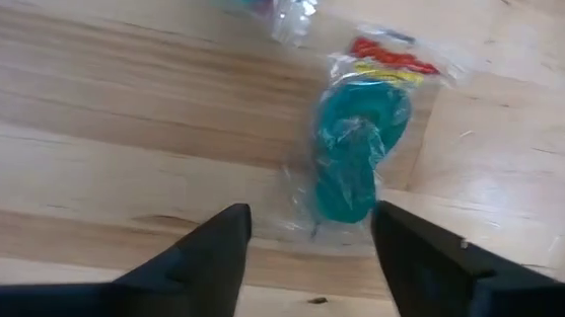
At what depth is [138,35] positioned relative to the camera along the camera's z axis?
3.37 inches

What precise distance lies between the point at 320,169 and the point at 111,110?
6.1 cm

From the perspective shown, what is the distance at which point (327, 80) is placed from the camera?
3.70 inches

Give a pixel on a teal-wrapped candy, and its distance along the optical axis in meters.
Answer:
[352, 153], 0.099 meters

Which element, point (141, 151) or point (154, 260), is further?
point (141, 151)

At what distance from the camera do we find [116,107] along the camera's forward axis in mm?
89

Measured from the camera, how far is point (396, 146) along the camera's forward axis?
0.102m

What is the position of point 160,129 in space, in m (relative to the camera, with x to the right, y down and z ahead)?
(-0.034, -0.008, 0.093)

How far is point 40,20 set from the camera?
3.23 inches

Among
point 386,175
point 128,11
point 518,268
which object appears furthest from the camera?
point 386,175

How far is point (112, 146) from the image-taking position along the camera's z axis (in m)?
0.092

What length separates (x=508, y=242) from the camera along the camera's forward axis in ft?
0.384

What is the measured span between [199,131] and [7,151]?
52 millimetres

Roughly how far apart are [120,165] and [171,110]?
0.022 meters

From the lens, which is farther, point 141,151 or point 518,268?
point 141,151

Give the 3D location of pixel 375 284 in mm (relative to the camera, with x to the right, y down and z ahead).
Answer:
(33, 44, 115)

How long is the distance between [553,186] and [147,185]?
134 mm

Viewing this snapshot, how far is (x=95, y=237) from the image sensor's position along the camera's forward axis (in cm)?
9.9
